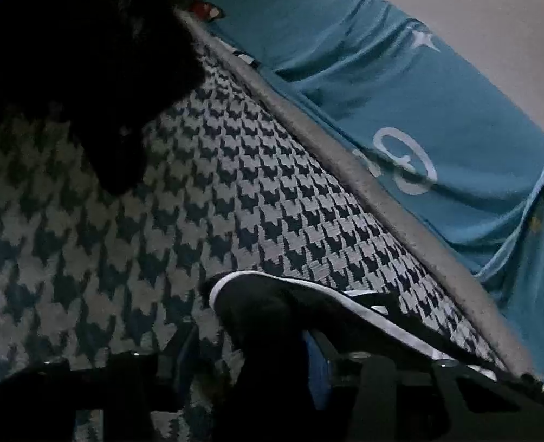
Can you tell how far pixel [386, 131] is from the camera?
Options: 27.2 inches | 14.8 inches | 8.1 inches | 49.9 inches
14.8 inches
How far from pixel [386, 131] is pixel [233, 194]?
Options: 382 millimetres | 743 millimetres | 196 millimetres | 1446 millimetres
196 millimetres
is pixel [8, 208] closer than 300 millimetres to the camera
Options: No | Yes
Yes
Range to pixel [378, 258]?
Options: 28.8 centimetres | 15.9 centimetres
28.8 centimetres
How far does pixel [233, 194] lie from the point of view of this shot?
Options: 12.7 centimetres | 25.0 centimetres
25.0 centimetres
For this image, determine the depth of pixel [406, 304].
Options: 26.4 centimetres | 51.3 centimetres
26.4 centimetres
